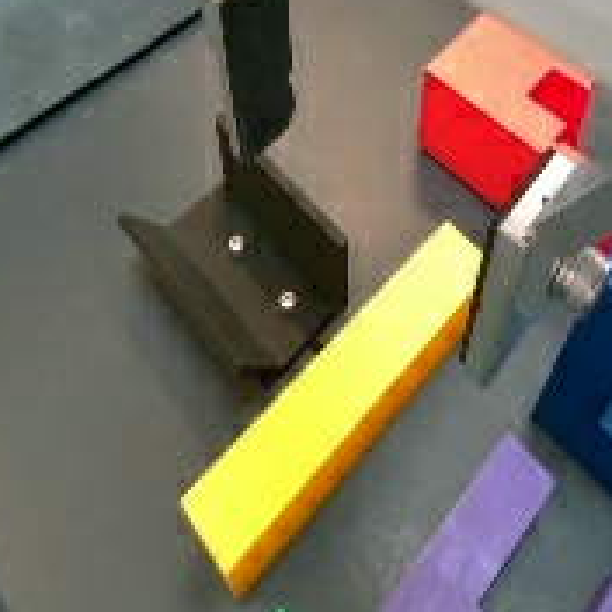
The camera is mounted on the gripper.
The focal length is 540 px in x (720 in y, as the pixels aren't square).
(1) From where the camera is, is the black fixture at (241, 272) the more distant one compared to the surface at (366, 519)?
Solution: yep
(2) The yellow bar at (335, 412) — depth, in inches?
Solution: roughly 11.0 in
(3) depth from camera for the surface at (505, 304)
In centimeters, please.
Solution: roughly 11.6 cm
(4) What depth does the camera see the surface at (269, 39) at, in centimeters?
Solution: roughly 15.4 cm
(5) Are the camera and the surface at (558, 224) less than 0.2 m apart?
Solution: yep
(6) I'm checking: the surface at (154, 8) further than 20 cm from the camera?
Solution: yep
